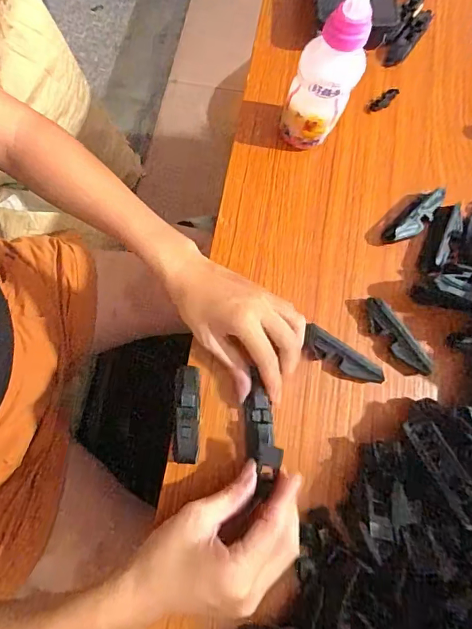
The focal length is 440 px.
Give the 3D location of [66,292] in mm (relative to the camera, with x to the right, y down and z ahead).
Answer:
(-221, -35, 530)

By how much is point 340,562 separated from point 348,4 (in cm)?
39.8

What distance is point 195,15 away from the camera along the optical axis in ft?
4.329

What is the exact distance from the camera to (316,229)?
42.6 cm

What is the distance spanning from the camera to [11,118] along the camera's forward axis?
30.2 cm

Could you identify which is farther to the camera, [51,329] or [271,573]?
[51,329]

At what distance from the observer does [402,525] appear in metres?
0.347

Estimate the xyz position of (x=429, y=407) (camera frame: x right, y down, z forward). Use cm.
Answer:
(14.3, 6.3, 38.4)

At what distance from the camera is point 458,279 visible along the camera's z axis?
0.385 m

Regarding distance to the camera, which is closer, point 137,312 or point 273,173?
point 273,173

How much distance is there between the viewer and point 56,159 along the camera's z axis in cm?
32.7

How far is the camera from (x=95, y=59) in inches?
47.06

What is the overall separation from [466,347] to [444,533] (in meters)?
0.141

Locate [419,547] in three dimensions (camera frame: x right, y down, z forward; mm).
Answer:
(116, 148, 347)

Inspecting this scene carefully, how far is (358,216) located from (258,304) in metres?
0.159

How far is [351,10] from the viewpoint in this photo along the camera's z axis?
298 millimetres

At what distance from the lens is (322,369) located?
39.8 cm

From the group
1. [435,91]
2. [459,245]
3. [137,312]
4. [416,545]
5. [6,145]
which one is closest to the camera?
[6,145]

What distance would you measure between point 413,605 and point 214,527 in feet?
0.445

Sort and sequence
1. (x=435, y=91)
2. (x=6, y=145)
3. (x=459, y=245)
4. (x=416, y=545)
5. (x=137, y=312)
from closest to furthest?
(x=6, y=145) → (x=416, y=545) → (x=459, y=245) → (x=435, y=91) → (x=137, y=312)

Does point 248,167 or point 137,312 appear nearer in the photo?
point 248,167

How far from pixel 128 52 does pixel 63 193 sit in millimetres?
1192

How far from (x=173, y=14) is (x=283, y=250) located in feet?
4.432
